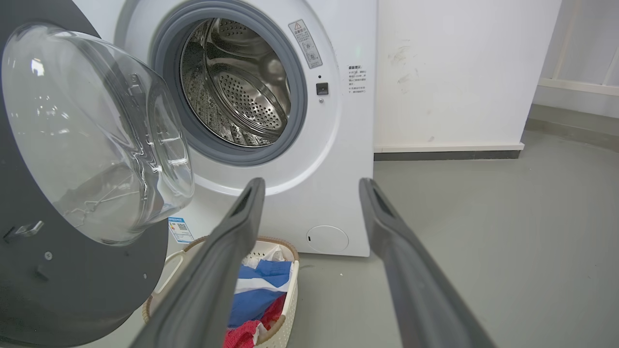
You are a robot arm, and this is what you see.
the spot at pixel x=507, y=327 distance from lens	48.7 centimeters.
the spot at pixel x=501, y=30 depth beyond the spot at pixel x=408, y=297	74.0 centimeters.
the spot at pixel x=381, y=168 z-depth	108.5 centimeters.
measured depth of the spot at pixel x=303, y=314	57.1 centimeters.
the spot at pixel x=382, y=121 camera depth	106.4 centimeters.
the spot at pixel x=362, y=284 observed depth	62.1 centimeters.
